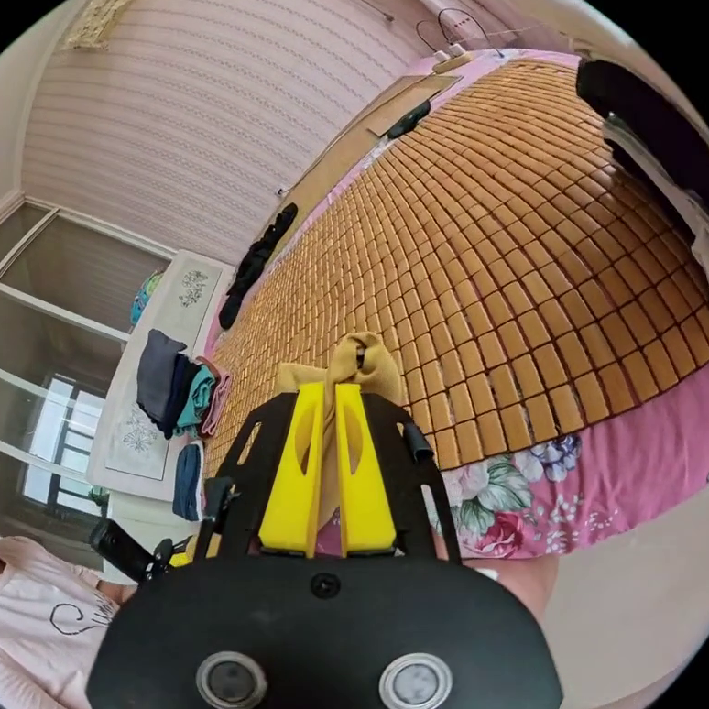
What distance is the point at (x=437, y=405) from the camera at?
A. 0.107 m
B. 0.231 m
B
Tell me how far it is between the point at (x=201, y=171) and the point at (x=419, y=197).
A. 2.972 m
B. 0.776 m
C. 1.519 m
C
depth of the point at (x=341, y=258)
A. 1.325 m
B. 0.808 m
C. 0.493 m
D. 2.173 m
C
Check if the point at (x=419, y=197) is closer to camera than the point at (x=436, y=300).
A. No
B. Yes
A
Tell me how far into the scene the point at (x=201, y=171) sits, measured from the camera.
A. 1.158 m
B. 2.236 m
A
